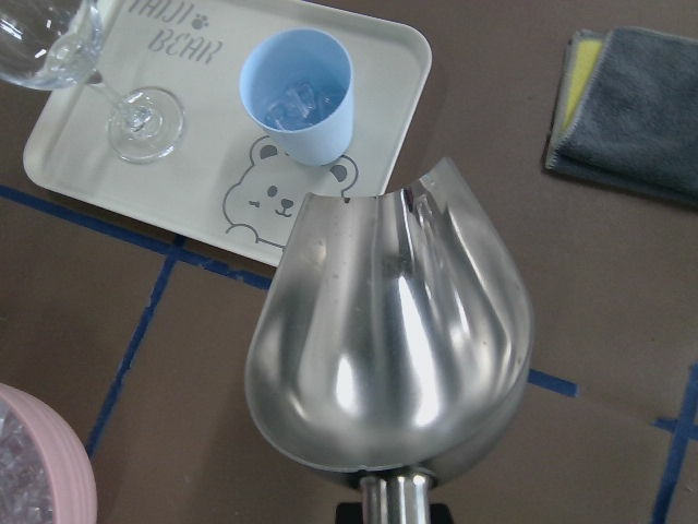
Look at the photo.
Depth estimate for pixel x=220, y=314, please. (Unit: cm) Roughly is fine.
39
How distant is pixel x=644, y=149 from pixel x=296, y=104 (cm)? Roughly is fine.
26
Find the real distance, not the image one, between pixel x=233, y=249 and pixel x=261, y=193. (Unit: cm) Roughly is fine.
5
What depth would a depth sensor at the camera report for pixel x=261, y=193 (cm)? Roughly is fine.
41
